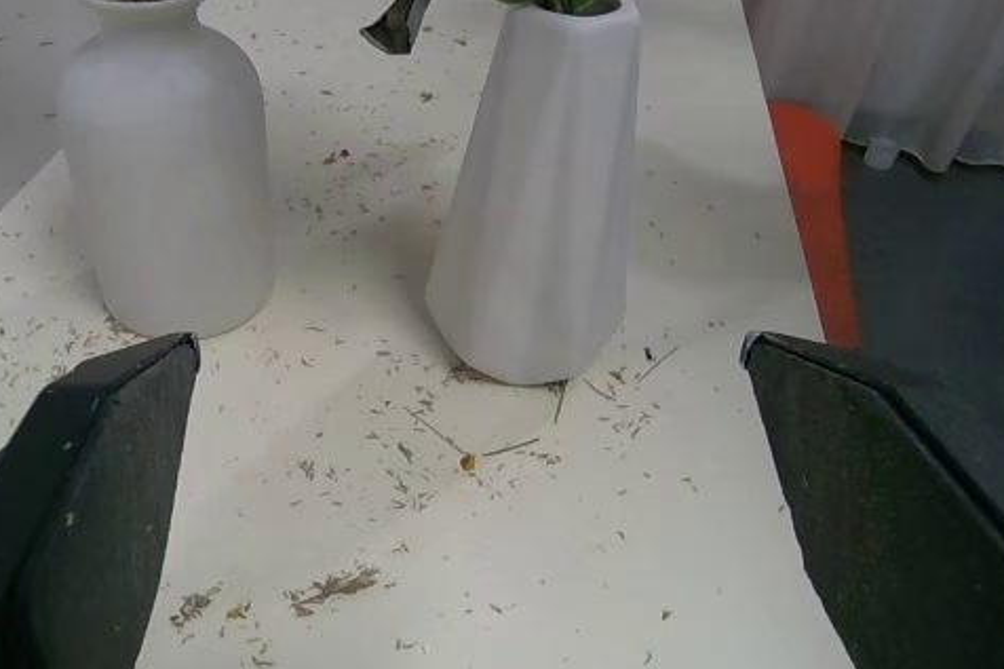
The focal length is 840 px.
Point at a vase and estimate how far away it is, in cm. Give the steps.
Location: (159, 98)
Edge pixels: (66, 154), (264, 141)
Span in the image = sqrt((264 - 66)^2 + (154 - 141)^2) = 198 px
True span: about 6.9 cm
Distance = focal length * true span / span in the image = 840 * 6.9 / 198 = 29.3 cm
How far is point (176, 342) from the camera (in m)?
0.099
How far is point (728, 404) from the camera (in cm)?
31.8
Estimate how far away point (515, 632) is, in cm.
24.8
